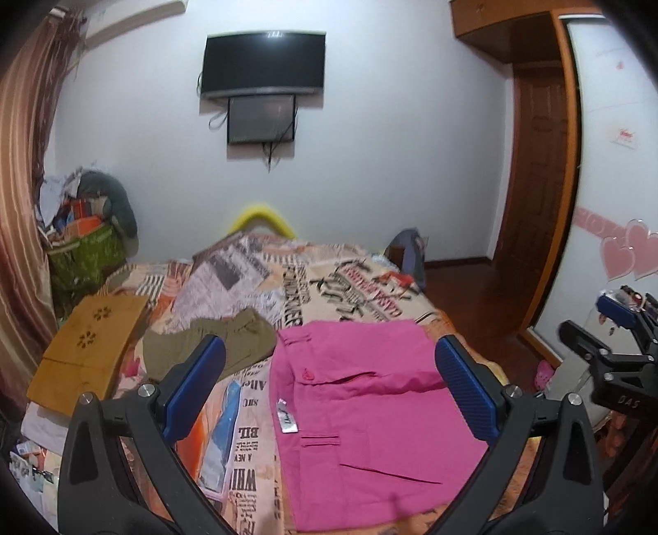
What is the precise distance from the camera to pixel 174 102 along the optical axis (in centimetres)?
110.2

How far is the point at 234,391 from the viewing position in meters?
0.36

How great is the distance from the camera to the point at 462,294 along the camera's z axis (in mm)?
1741

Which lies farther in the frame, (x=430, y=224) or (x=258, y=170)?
(x=430, y=224)

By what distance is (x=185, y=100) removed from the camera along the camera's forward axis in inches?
44.16

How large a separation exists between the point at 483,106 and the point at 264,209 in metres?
2.02

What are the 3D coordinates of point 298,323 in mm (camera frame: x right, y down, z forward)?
(-67, 124, 525)

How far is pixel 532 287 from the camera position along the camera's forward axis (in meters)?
1.63

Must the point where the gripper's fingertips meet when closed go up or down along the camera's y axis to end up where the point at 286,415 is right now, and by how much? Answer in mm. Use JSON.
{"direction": "down", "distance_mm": 161}

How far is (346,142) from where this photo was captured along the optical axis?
59.13 inches

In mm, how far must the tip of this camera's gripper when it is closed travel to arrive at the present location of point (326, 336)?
342

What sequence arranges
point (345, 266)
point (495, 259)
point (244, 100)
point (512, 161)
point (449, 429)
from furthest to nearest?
point (495, 259)
point (512, 161)
point (244, 100)
point (345, 266)
point (449, 429)

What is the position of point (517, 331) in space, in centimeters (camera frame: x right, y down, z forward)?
(123.5, 43.8, 128.8)

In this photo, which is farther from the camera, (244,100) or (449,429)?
(244,100)

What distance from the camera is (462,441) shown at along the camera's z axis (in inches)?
9.81

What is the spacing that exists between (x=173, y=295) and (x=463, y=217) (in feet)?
7.16

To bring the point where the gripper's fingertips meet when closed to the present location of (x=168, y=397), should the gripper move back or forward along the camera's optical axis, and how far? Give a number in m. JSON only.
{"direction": "back", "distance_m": 0.066}

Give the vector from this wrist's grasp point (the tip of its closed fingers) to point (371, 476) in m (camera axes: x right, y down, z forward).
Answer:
(0.045, 0.195, 0.070)

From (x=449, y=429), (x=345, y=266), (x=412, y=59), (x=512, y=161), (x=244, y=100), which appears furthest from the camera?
(x=512, y=161)

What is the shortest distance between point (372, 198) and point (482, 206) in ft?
3.77

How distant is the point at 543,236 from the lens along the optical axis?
152.7 cm

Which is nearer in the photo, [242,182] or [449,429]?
[449,429]

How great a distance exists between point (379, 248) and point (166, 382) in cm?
188.7

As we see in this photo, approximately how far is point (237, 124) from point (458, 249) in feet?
6.72

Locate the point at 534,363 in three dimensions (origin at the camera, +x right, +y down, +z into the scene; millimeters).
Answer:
(1186, 567, 1022)

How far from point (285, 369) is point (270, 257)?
19.56 inches

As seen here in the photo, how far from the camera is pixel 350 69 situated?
128.0 cm
